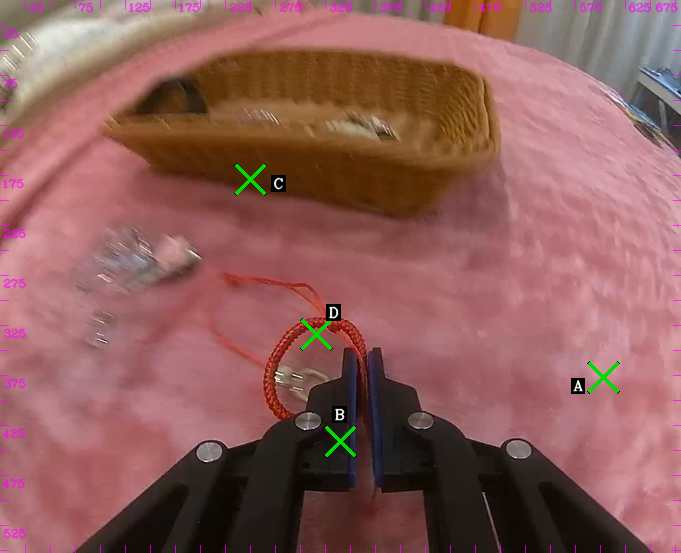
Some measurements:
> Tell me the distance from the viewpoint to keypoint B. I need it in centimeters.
7.4
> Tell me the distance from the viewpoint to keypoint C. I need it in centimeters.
19.5
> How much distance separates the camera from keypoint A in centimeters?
11.5
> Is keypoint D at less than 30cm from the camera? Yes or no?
Yes
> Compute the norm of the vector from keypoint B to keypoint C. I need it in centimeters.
17.1
